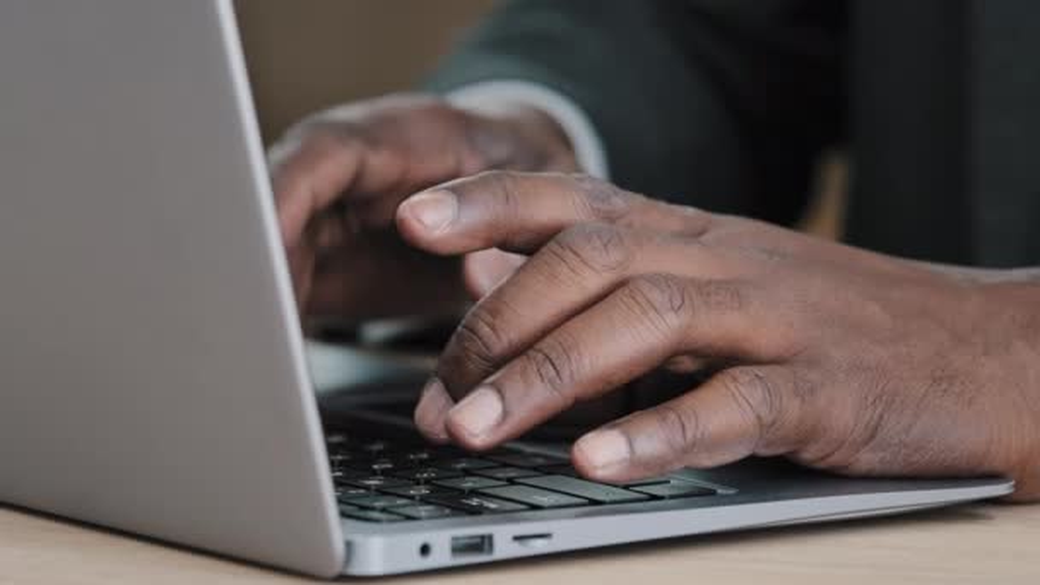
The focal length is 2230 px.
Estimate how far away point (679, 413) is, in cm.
57.1
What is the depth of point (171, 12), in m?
0.48
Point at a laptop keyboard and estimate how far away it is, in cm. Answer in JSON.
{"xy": [471, 481], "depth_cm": 58.0}
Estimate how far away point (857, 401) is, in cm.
60.0
